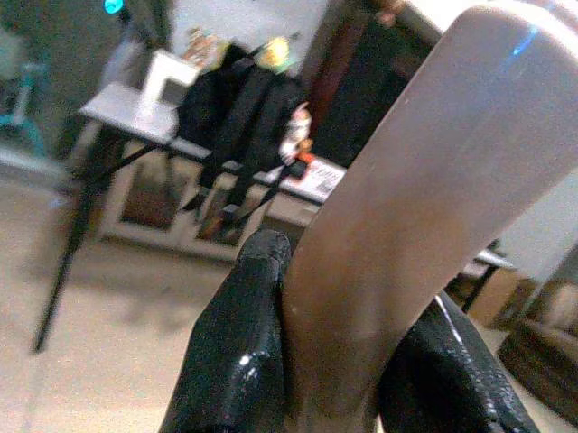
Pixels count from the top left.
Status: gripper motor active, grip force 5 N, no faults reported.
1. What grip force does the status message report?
The reported grip force is 5 N.
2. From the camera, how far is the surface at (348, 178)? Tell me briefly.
60 mm, roughly.
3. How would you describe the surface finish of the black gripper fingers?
The black gripper fingers have a glossy surface with bright highlights.
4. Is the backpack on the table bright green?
No, the backpack on the table is black.
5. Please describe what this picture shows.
A black gripper holds a smooth, elongated brownish object in the foreground, while a table bearing a dark bag and assorted items stands in a blurred room behind it.
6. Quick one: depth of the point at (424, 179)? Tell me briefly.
Depth: 55 mm.
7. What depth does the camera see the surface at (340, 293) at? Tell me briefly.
Depth: 60 mm.
